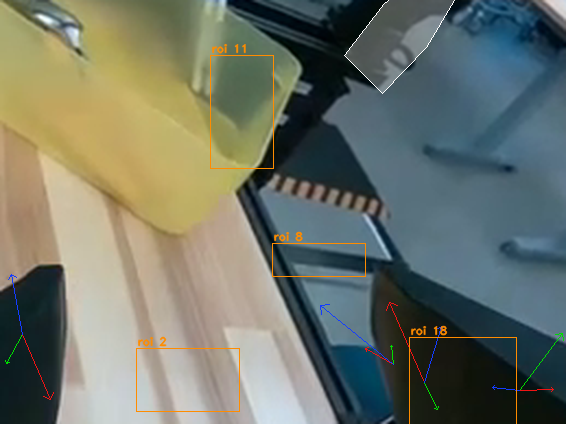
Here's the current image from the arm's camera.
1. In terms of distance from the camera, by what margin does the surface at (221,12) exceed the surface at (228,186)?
around 5.0 inches
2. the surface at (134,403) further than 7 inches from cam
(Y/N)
Y
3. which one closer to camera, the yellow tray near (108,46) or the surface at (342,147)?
the yellow tray near (108,46)
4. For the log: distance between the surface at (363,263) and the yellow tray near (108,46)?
around 73.5 inches
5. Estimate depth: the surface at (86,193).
around 15.0 inches
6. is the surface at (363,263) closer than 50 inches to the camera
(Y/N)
N
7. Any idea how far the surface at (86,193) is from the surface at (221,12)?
around 7.8 inches
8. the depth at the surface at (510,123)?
around 138.3 inches
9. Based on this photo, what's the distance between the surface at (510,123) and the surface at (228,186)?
around 131.2 inches
